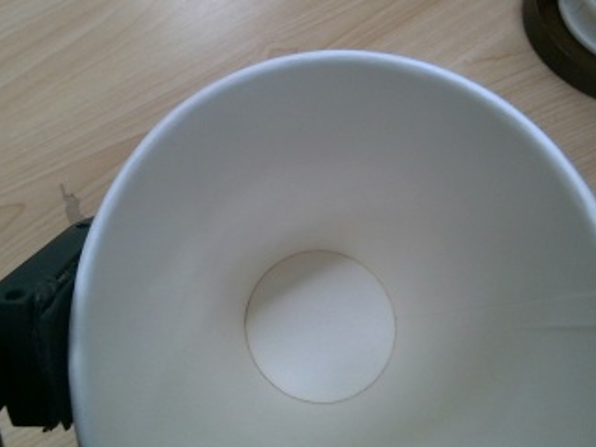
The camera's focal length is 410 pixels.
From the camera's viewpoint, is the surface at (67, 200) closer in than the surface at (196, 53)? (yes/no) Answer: yes
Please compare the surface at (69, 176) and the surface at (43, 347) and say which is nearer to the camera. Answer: the surface at (43, 347)
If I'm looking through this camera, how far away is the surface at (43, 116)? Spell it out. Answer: one hundred ninety-five millimetres
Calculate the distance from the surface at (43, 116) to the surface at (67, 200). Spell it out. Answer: fifty-one millimetres
